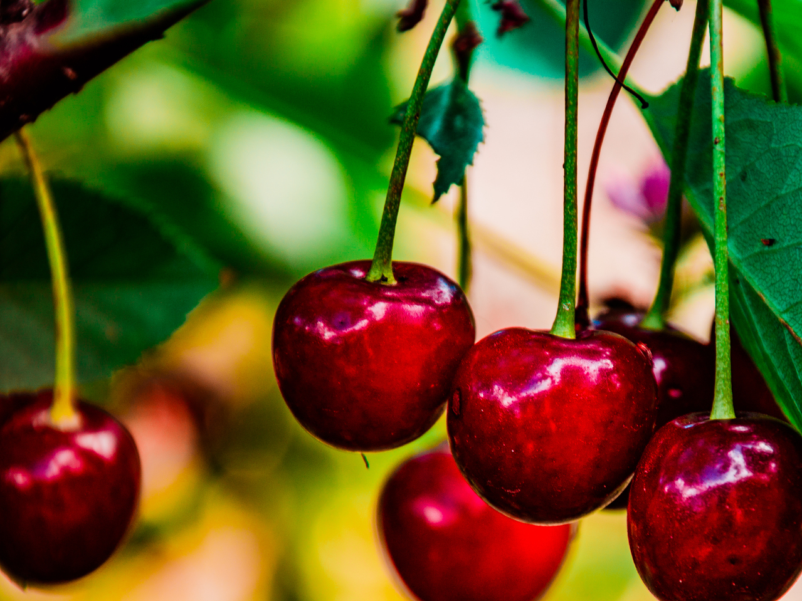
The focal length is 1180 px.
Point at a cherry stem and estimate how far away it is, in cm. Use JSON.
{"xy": [61, 290], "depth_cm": 15.7}
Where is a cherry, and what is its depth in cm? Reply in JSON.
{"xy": [550, 420], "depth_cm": 11.9}
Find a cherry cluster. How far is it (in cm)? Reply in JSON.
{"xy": [546, 447], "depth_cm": 11.9}
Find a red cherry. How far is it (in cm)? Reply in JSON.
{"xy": [724, 513], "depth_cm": 11.2}
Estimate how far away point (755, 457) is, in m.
0.11
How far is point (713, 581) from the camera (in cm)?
11.4
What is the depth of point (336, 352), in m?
0.13
